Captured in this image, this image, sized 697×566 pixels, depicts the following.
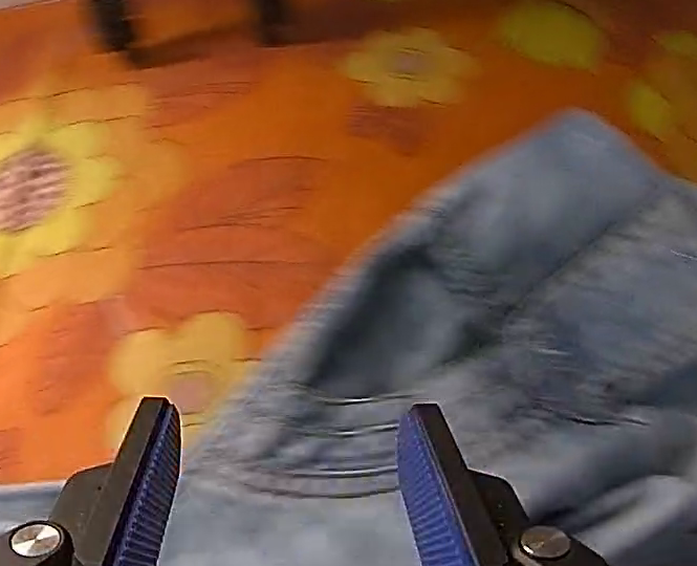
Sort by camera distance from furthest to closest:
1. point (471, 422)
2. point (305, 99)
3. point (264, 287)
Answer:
point (305, 99), point (264, 287), point (471, 422)

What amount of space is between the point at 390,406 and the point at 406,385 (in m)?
0.012

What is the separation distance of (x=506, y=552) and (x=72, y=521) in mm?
59

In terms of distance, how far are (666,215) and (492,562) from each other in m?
0.198

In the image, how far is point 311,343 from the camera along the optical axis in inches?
8.79

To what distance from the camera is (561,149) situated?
0.248 m

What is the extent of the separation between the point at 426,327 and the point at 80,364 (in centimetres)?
14.7

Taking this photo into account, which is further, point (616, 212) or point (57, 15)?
point (57, 15)

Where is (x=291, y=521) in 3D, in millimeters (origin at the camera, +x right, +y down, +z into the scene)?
(-16, 72, 186)

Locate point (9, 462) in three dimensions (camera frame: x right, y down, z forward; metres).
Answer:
(-0.141, 0.078, 0.239)

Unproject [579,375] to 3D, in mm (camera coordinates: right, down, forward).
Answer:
(85, 34, 225)

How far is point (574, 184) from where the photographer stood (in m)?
0.241

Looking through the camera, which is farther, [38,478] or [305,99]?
[305,99]

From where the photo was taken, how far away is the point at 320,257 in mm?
282

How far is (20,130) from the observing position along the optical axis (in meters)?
0.338

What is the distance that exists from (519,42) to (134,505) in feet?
1.129

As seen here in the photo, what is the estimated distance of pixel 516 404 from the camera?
220 mm

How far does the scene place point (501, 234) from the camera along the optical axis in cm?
24.0

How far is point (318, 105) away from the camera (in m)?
0.332

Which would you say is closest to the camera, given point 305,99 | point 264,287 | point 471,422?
point 471,422

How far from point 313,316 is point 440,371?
0.049 m

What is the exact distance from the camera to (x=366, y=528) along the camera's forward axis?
18.2cm

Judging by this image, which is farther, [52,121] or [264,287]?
[52,121]
